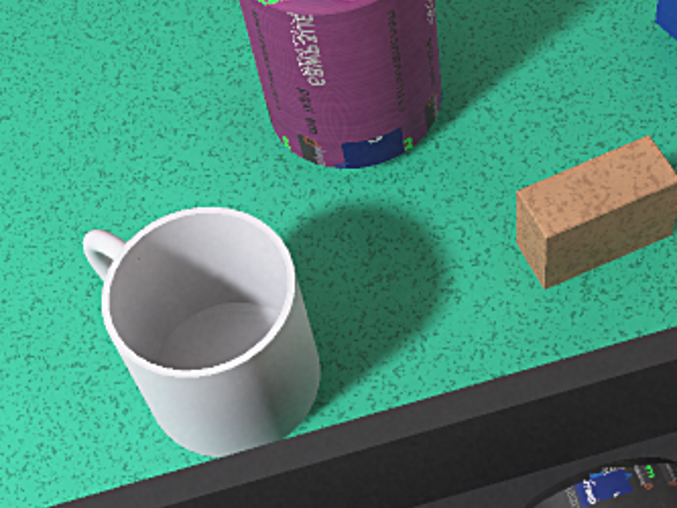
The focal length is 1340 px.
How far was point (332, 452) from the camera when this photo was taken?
516 mm

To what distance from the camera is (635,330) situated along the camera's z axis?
61.4cm

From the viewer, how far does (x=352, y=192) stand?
67.3cm

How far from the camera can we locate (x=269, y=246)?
57.8 centimetres

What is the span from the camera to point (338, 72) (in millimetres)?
611

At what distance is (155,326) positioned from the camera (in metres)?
0.621

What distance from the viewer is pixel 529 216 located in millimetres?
603

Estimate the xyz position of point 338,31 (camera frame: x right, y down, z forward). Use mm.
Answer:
(0, -97, 588)

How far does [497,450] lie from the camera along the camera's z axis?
549 millimetres

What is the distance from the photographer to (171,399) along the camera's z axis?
55.8 centimetres

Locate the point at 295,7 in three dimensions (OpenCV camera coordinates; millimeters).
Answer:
(-18, -106, 580)
